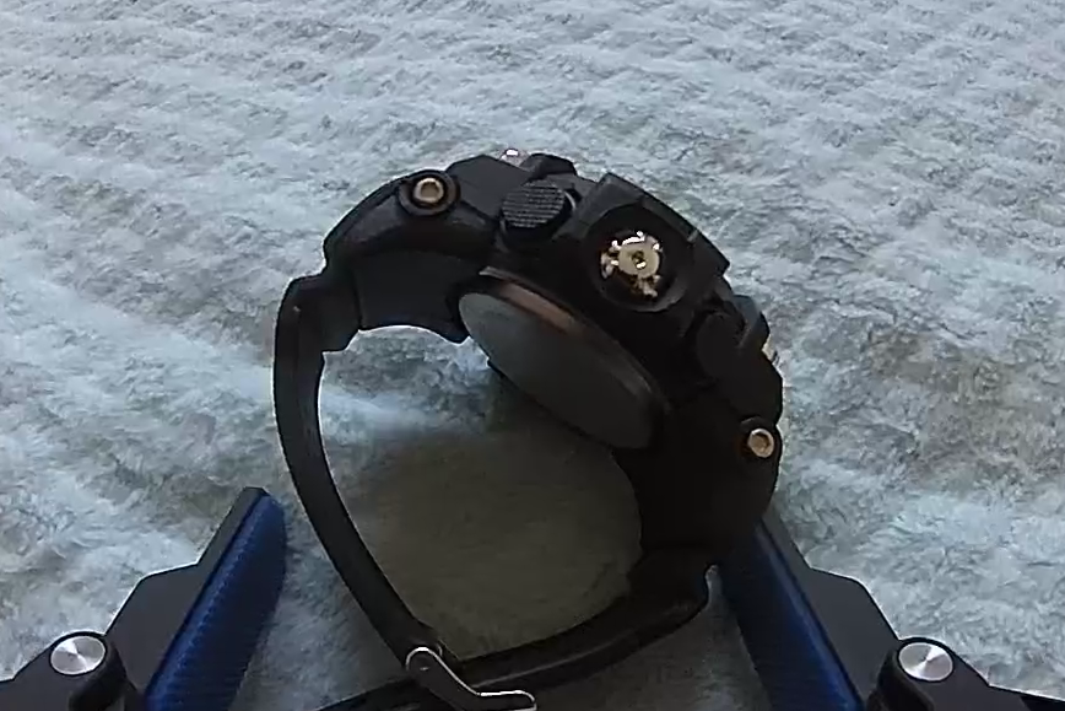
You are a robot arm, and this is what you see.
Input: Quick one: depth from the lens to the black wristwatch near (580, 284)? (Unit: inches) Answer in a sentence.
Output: The black wristwatch near (580, 284) has a depth from the camera of 3.3in.
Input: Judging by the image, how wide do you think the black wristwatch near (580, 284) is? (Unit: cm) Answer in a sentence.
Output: A grasp on the black wristwatch near (580, 284) requires a jaw opening of about 6.1cm.
